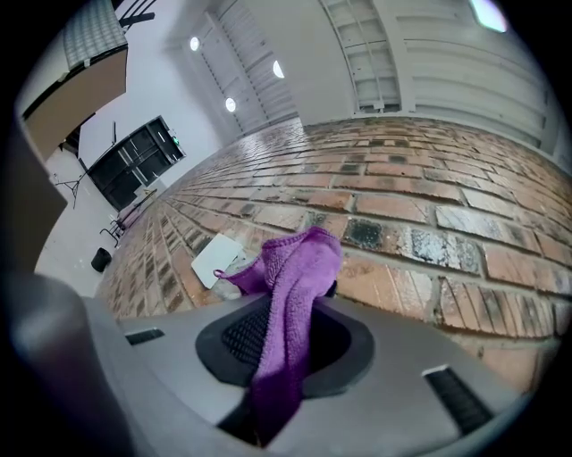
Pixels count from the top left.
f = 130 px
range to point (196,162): 170.1 in
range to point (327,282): 3.9 in
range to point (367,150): 12.4 in
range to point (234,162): 33.5 in
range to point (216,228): 12.1 in
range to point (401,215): 6.0 in
